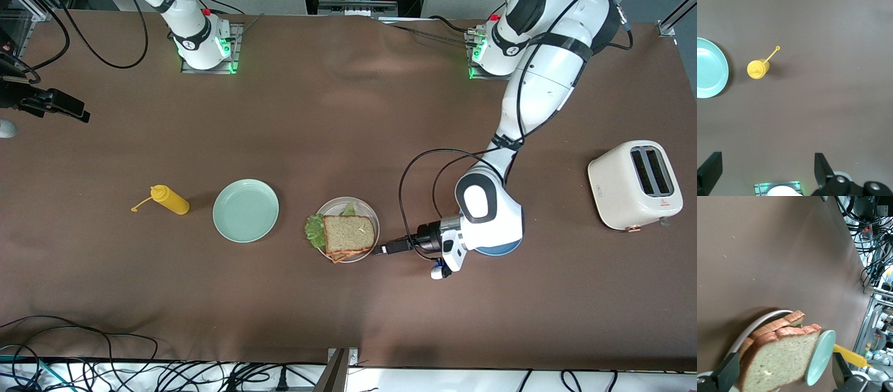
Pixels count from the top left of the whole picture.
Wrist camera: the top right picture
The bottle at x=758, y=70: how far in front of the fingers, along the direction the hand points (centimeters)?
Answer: 24.7 centimeters
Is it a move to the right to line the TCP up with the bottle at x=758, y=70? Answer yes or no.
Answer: no
